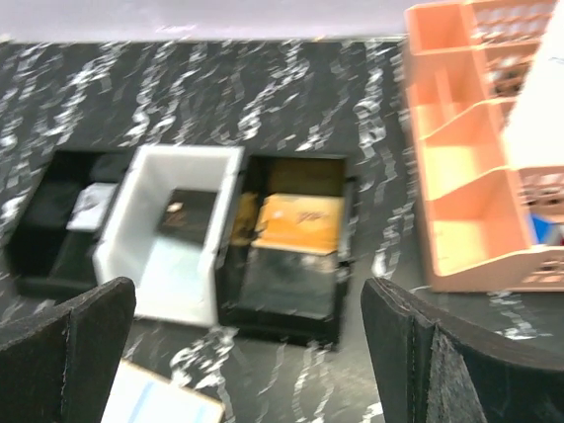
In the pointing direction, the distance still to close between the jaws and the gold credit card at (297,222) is 21.1 cm.
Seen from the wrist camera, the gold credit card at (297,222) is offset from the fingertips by 4.5 cm right.
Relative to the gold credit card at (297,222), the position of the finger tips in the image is lower.
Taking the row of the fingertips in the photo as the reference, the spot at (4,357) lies below it.
